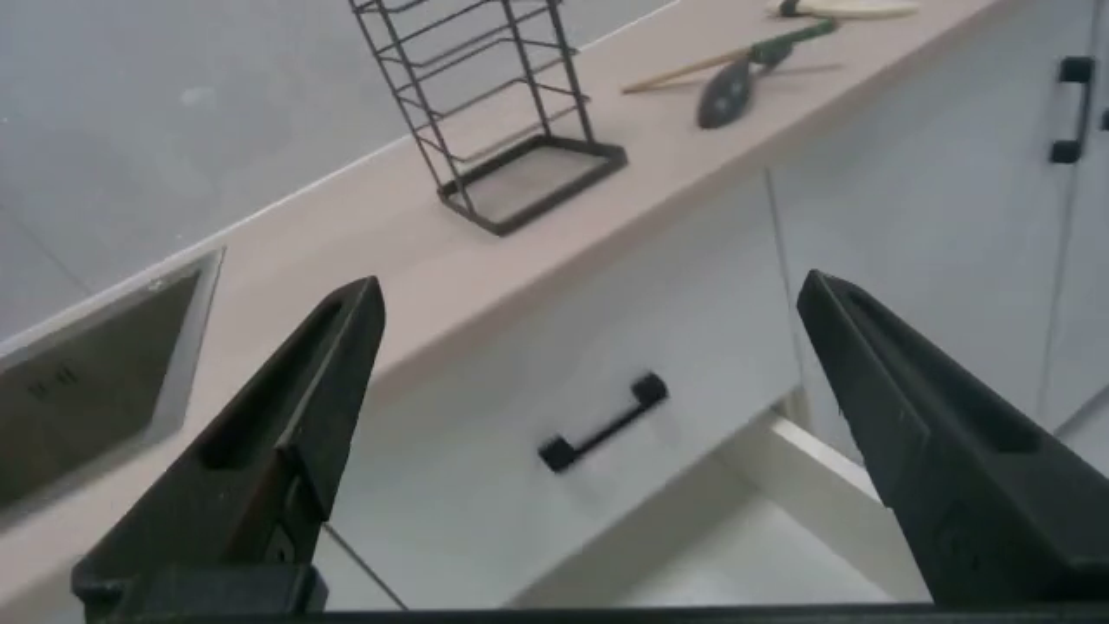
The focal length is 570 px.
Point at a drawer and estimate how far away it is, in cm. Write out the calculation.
Location: (460, 519)
Edge pixels: (352, 548), (784, 295)
Span in the image = √((784 − 352)² + (548 − 295)²) = 501 px
Physical span ≈ 37.0 cm
Distance from the camera = focal length × physical span / span in the image = 570 × 37.0 / 501 = 42.1 cm
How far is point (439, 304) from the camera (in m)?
0.36
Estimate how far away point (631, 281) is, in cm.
38.4
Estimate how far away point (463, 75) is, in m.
0.86
